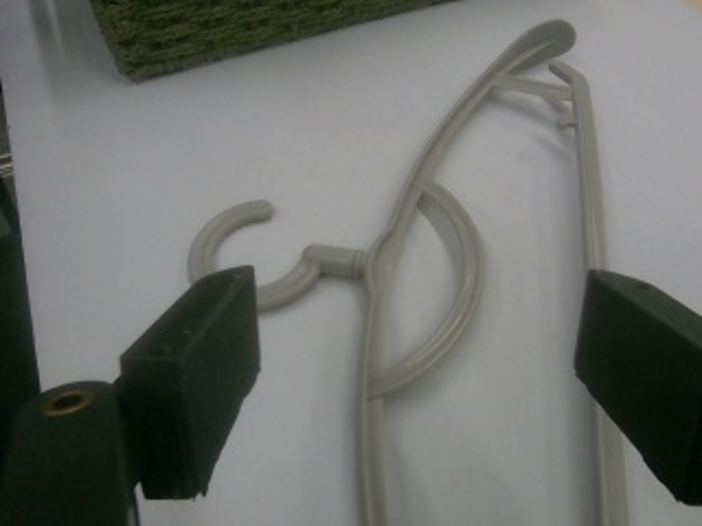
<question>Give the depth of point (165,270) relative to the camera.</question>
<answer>22.5 cm</answer>
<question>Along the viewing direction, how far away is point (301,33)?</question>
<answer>34.0 cm</answer>
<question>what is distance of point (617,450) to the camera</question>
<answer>17.2 cm</answer>
